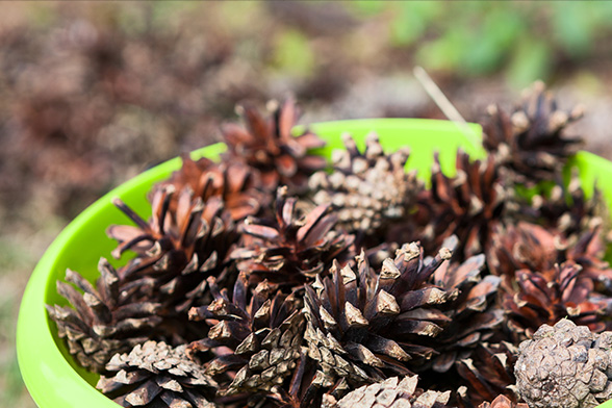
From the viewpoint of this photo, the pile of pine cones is 15 inches away.
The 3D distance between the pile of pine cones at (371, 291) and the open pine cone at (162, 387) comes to 3 inches.
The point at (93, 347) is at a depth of 16 inches.
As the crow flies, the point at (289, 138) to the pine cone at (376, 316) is 6 inches.
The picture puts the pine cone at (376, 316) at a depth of 14 inches.
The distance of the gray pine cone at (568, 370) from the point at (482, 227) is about 5 inches.
